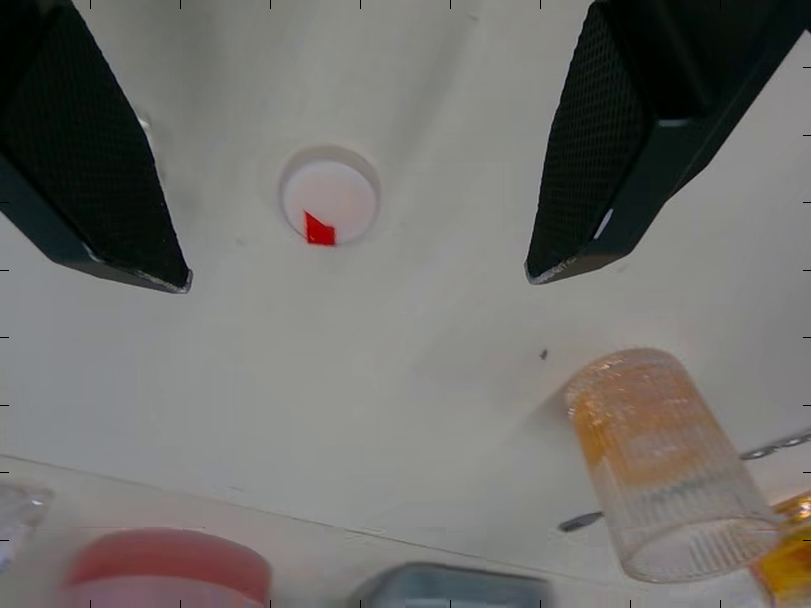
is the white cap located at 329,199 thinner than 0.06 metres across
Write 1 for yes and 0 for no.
1
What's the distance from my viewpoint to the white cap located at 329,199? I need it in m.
0.186
